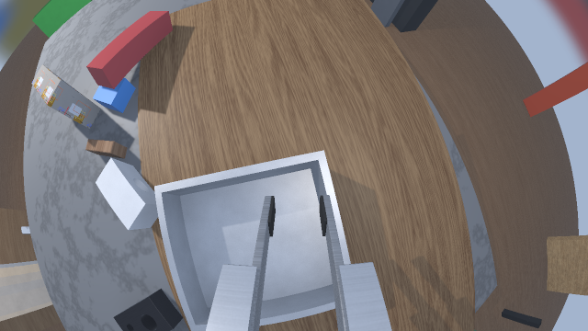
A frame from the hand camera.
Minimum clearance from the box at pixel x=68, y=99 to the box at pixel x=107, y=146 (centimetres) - 4 cm
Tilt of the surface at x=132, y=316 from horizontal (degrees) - 0°
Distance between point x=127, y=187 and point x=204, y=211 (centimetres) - 8 cm
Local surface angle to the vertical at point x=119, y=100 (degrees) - 1°
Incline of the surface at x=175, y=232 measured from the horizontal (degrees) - 90°
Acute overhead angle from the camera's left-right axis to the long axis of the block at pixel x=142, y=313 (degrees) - 36°
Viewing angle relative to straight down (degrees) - 12°
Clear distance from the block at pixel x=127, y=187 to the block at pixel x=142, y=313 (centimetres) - 7 cm
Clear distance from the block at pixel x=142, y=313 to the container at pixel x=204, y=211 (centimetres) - 3 cm
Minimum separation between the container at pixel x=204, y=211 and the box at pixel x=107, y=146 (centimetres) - 9 cm
